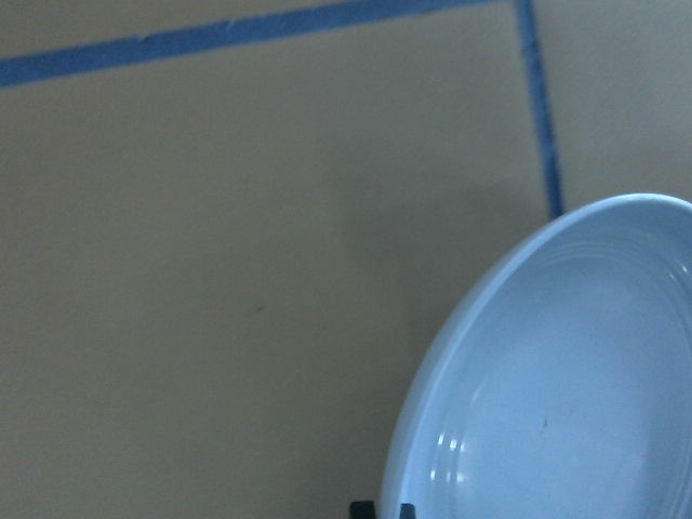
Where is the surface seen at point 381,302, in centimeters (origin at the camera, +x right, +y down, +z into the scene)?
(1.6, 1.8, 23.1)

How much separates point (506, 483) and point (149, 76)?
21.2cm

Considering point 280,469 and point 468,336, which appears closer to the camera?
point 468,336

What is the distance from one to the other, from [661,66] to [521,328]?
181 mm

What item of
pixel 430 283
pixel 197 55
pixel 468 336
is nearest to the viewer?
pixel 468 336

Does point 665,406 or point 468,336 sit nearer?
point 468,336

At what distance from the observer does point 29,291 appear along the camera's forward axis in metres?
0.192

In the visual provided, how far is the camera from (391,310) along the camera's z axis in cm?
23.3

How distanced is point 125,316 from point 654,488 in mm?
235

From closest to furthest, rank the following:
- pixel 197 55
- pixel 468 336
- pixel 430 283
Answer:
pixel 468 336
pixel 197 55
pixel 430 283

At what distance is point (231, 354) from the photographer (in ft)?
0.702

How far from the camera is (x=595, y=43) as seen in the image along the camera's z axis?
254 mm

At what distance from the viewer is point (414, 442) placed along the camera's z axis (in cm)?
15.6

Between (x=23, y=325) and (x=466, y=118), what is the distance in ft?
0.682

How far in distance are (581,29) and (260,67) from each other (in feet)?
0.536

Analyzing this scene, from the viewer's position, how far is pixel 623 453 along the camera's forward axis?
21.2 cm

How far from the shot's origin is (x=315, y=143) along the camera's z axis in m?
0.219

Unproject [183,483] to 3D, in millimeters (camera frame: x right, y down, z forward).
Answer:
(-69, 93, 212)

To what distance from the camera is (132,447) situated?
8.08 inches

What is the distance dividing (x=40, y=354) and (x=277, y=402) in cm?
9.6

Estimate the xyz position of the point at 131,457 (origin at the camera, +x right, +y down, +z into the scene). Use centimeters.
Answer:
(-8.8, 8.0, 20.5)

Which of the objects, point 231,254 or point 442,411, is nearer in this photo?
point 442,411

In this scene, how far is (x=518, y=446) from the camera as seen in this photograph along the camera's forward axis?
0.643 feet
